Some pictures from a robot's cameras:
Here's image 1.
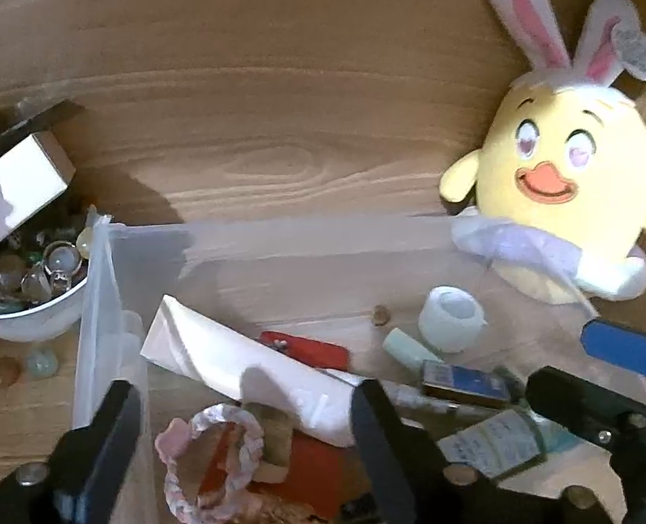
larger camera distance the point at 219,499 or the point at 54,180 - the point at 54,180
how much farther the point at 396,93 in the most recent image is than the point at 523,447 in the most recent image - 0.150 metres
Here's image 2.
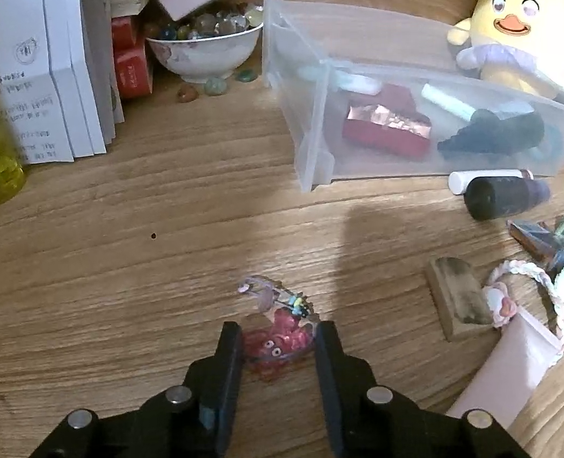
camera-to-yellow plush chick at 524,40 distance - 0.256 metres
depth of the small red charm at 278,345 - 0.123 metres
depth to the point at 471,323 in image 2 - 0.125 metres
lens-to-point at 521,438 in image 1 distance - 0.166 metres
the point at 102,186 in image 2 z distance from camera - 0.184 metres
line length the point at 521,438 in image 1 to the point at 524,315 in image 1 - 0.122 metres
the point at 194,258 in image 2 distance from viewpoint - 0.153 metres
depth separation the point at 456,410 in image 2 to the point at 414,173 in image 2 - 0.106 metres
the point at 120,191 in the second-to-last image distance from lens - 0.267 metres
